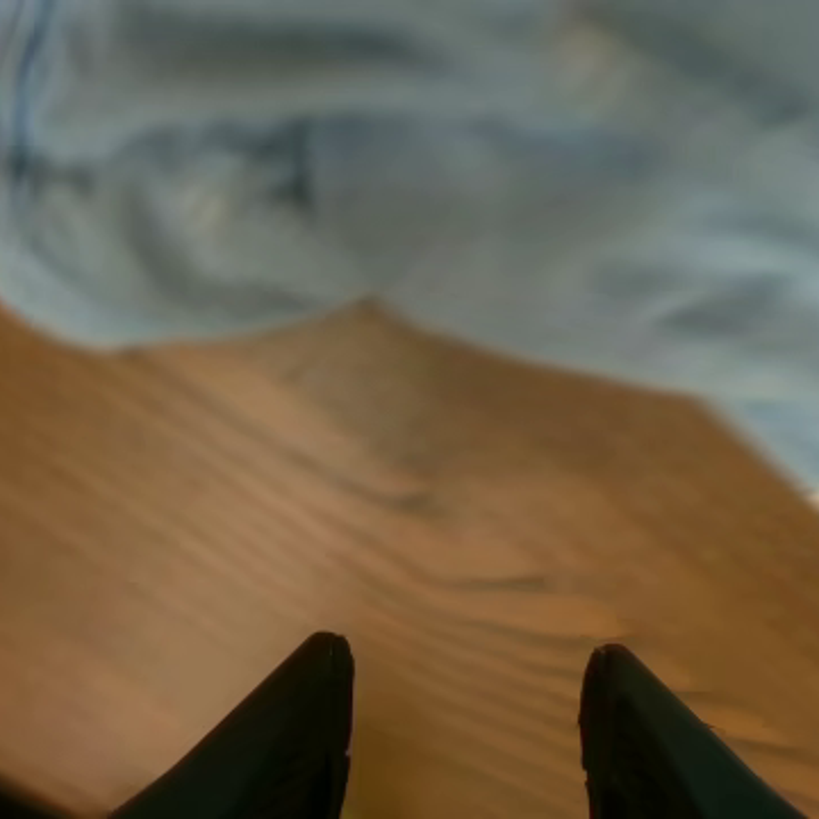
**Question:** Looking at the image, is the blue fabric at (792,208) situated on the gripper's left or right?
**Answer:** Right

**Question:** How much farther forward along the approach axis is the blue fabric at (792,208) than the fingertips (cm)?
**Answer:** About 7.7 centimetres

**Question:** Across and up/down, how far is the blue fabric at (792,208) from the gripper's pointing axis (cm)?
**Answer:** Right 6.4 centimetres, up 4.4 centimetres

